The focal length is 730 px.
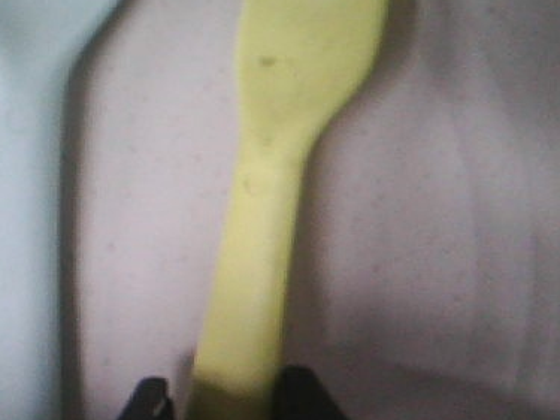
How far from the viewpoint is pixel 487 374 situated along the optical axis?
12.6 cm

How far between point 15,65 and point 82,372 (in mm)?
53

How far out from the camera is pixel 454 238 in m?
0.13

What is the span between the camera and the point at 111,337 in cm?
12.5

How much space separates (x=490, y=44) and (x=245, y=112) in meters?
0.04

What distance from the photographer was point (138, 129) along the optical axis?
0.12 m

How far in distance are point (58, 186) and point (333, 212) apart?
4.7 cm

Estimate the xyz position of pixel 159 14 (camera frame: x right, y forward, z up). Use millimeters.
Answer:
(-20, 124, 33)

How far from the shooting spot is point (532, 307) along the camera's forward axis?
0.12 m

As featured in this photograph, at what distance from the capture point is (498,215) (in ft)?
0.41

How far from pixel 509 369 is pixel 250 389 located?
1.77 inches

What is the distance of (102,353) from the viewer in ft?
0.41

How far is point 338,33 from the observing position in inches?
4.54

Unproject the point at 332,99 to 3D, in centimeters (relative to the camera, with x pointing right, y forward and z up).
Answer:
(0.8, 11.6, 1.7)

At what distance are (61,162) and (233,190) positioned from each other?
0.03m

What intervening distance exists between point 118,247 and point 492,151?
0.06 meters

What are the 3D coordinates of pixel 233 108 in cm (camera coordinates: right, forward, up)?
(-0.8, 12.5, 1.7)

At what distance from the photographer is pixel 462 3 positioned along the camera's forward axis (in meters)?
0.12
